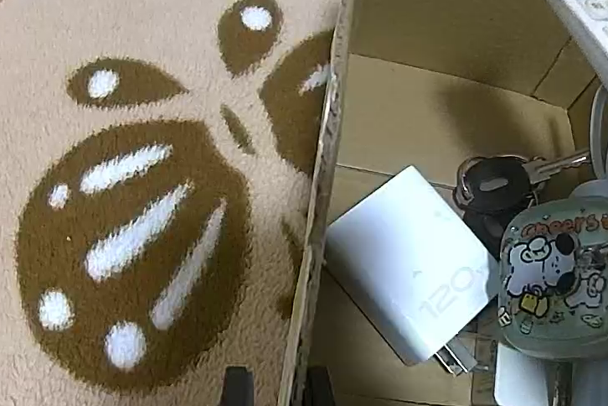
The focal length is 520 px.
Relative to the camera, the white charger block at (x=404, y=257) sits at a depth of 0.186m.
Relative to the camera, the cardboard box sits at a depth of 0.240m.
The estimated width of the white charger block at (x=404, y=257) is 0.052m.
